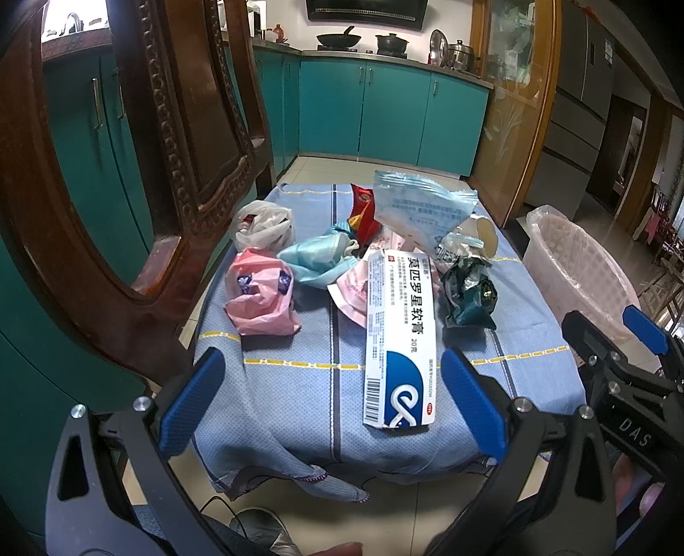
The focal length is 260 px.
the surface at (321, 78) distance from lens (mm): 1384
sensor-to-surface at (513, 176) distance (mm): 1203
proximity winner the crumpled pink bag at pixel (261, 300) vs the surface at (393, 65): crumpled pink bag at pixel (261, 300)
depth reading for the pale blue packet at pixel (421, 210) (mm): 188
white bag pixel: (263, 225)
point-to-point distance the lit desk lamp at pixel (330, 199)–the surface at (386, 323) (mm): no lit desk lamp in view
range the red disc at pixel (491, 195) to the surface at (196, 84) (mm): can't see any red disc
